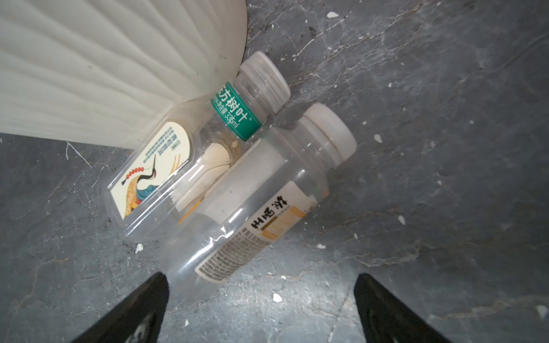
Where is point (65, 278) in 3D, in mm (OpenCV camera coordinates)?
(-262, 134, 256)

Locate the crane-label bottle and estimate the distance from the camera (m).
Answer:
[154,169], 0.135 m

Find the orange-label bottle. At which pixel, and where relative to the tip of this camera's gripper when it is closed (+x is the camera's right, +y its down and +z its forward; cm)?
(252, 208), offset (-0.5, -3.0, 1.9)

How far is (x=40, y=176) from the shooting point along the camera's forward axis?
0.29 meters

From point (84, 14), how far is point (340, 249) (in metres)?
0.19

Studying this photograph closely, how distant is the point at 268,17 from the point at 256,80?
95mm

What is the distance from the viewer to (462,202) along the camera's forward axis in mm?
125

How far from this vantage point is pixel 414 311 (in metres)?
0.07

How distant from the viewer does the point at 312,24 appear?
167 mm

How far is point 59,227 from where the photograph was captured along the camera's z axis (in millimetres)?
269

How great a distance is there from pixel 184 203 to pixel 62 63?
93 millimetres

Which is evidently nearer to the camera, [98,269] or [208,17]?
[208,17]

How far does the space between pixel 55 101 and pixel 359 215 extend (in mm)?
196

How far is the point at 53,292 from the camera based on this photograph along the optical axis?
0.863 ft

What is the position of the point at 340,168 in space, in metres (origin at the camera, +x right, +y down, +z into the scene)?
(0.061, -0.002, 0.151)

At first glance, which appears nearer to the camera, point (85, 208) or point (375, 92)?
point (375, 92)

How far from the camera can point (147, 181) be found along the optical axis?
136mm

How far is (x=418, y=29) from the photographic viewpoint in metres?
0.14

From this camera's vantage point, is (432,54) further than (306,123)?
Yes
